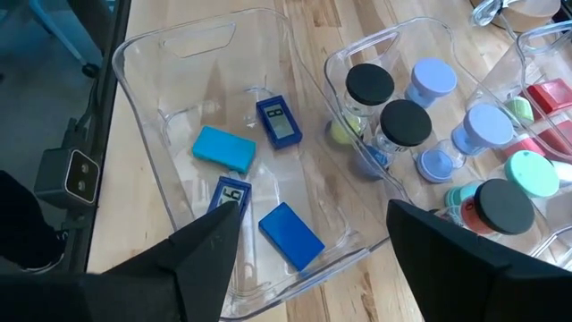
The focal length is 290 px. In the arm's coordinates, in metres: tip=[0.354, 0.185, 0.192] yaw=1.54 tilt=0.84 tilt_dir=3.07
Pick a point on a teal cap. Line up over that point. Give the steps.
Teal cap: at (529, 170)
Where the gripper would land: (293, 272)
Error right in the image ≈ 0.204 m
Error up in the image ≈ 0.075 m
Image right, in the arm's axes = (cos(yaw), sin(yaw)) = (cos(1.54), sin(1.54)) = (0.031, 1.000)
Image up, in the arm's axes = (-sin(yaw), cos(yaw)) = (-1.000, 0.031)
Move = error right × image right + error up × image up = 0.204 × (0.031, 1.000) + 0.075 × (-1.000, 0.031) = (-0.069, 0.206) m
New position = tip + move = (0.354, 0.185) + (-0.069, 0.206) = (0.285, 0.391) m
Distance to move = √((-0.069)² + 0.206²) = 0.217 m
Lined up to begin with (within 0.02 m)? 0.217 ≥ 0.02, so no
